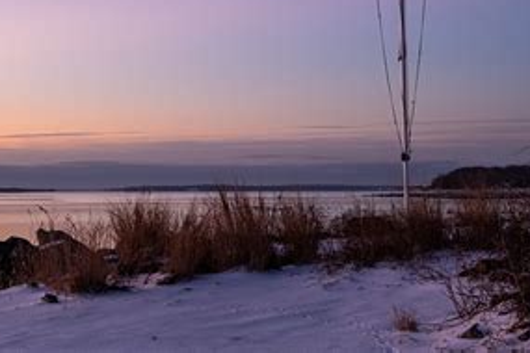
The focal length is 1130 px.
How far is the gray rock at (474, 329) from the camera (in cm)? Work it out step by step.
Endpoints: (460, 333), (490, 333)
Physical size ≈ 22.5 cm
Size in pixels = 490 - 460 = 30 px
Depth = focal length · physical size / size in pixels = 1130 · 22.5 / 30 = 847.5 cm
